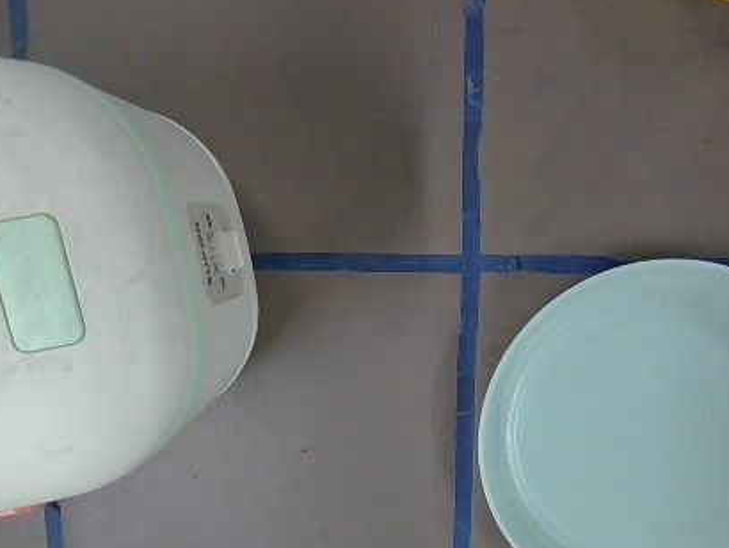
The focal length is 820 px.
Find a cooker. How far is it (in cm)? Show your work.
Position in the image: (59, 322)
Opposite edges: (51, 70), (51, 499)
Size in pixels = 499 - 70 = 429 px
True size: about 15.4 cm
Depth = focal length * true size / size in pixels = 820 * 15.4 / 429 = 29.4 cm
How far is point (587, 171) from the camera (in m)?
0.444
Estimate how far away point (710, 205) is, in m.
0.445
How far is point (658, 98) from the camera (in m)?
0.434
